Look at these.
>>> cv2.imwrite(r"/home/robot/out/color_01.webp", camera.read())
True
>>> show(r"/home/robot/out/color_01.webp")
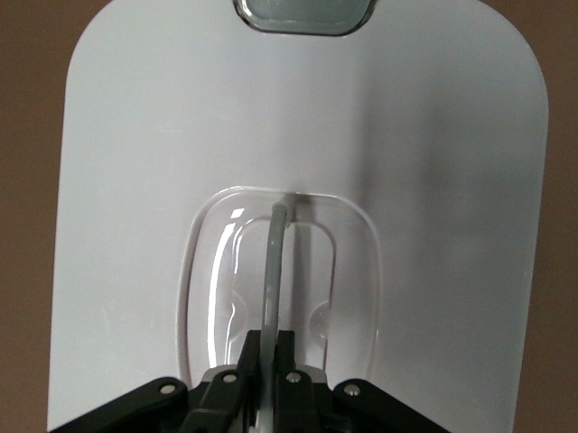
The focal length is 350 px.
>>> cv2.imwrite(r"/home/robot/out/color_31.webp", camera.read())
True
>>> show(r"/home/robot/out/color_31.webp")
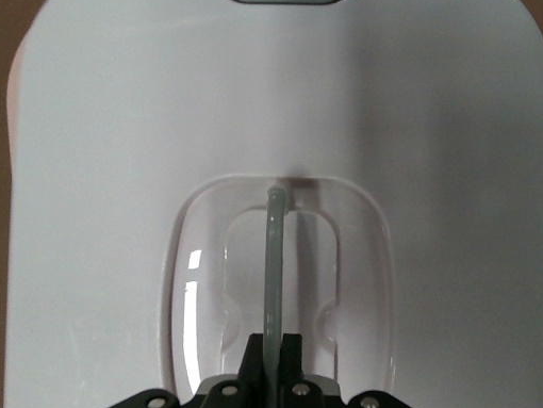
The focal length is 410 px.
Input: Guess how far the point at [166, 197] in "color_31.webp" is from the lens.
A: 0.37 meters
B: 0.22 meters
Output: B
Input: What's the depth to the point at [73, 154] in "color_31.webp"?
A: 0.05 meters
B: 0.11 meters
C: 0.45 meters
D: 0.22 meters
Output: D
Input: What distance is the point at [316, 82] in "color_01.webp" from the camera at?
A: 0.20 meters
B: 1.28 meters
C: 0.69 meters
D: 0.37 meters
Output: A
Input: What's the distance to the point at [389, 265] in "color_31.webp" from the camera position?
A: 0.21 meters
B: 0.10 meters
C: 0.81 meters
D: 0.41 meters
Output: A
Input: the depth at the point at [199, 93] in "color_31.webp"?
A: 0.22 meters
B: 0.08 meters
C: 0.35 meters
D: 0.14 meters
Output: A
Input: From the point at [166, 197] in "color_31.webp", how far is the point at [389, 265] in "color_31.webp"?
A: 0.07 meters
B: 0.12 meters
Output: B
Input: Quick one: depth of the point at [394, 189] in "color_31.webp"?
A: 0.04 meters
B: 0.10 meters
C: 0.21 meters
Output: C
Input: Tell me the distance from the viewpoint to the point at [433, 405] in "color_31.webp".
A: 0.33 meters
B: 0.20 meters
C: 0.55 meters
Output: B
